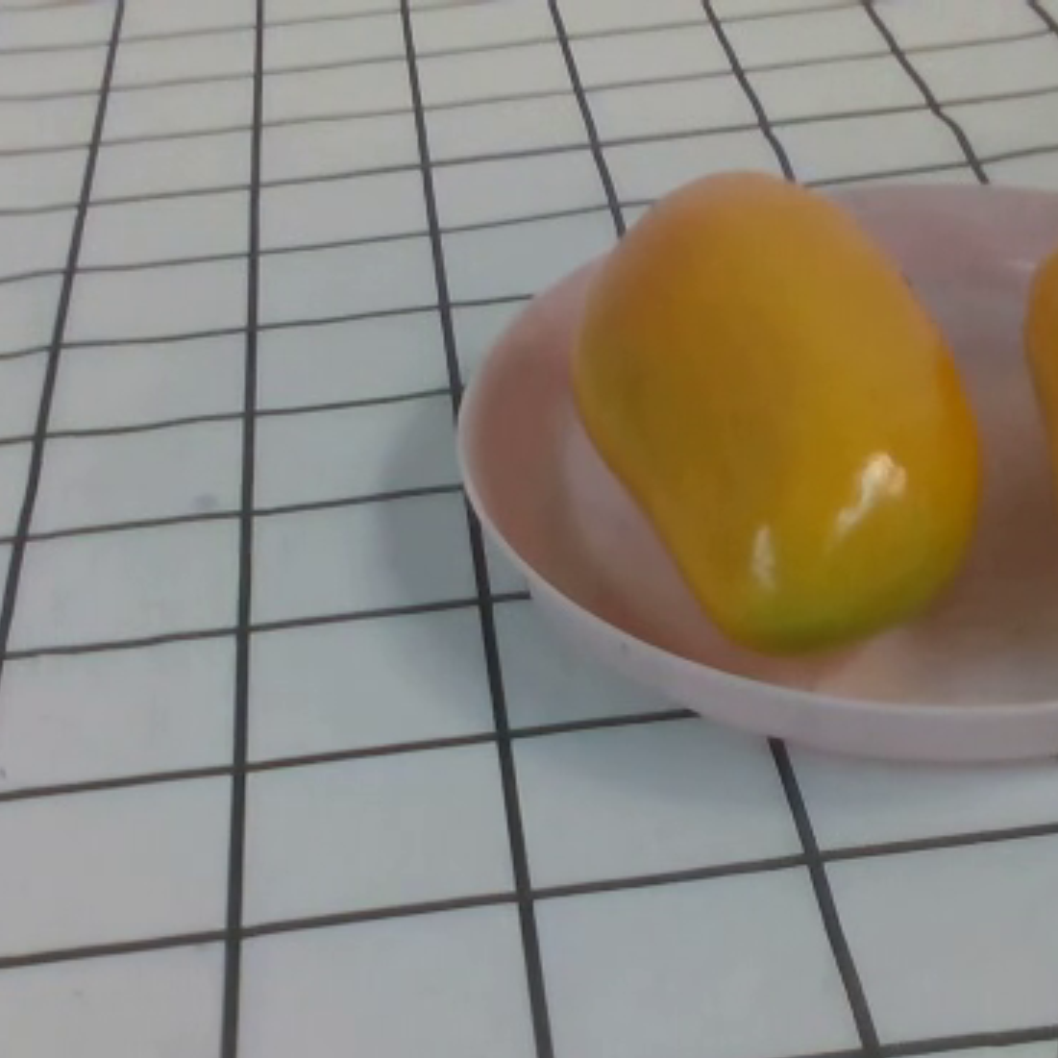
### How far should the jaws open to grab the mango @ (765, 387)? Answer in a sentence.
That'd be about 6.1 cm.

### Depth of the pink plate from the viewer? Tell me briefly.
About 30.9 cm from the camera.

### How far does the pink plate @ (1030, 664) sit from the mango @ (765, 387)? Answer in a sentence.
That's roughly 6.8 cm.

